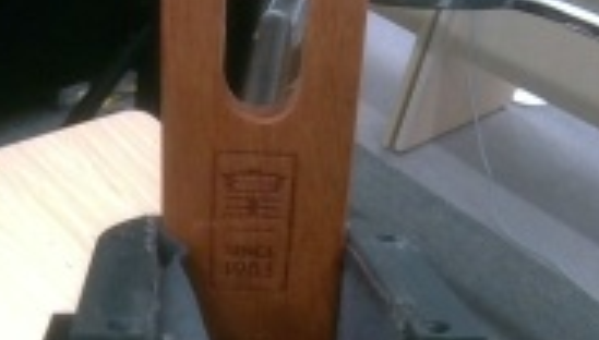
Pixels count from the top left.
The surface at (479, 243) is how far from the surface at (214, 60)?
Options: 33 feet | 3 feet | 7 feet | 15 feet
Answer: 7 feet
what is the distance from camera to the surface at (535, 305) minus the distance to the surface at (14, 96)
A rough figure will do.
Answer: 1 foot.
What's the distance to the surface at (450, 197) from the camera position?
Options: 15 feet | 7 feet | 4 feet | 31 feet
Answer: 7 feet
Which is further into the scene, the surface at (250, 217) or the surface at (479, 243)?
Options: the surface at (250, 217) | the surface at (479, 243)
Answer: the surface at (479, 243)
